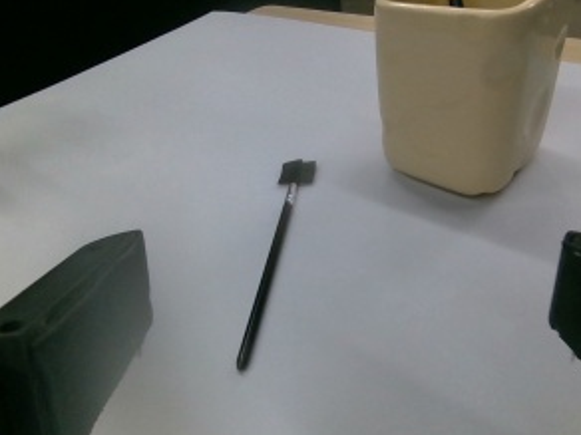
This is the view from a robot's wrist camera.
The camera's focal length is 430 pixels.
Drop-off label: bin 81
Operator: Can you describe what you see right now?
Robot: A thin black stick with a dark, flat tip lies on a white surface between two dark gripper fingers, with a cream squarish cup behind it.
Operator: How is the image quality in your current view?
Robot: The picture is a bit soft and grainy, with dim, uneven lighting.
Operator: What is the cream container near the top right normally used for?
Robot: Holding drinks or small items
Operator: Give the depth of the spot at pixel 363,308 relative to the camera.
Robot: about 21.4 centimetres
Operator: how much further back is the spot at pixel 544,281 compared to the spot at pixel 428,412
Robot: about 3.4 centimetres
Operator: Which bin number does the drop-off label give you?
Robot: Bin 81
Operator: Between the cream square cup at pixel 468,84 and the spot at pixel 221,223, which is nearer the lens?
Robot: the cream square cup at pixel 468,84
